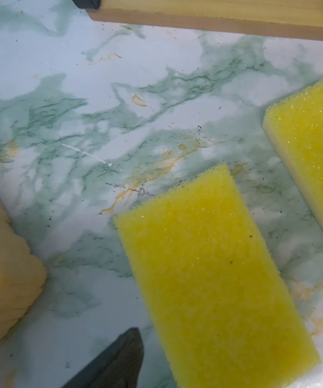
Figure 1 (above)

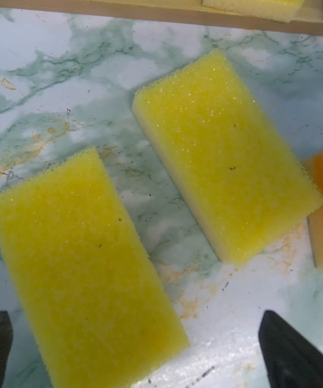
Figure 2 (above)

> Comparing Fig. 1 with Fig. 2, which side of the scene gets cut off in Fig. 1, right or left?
right
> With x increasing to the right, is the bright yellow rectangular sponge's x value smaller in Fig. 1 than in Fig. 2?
no
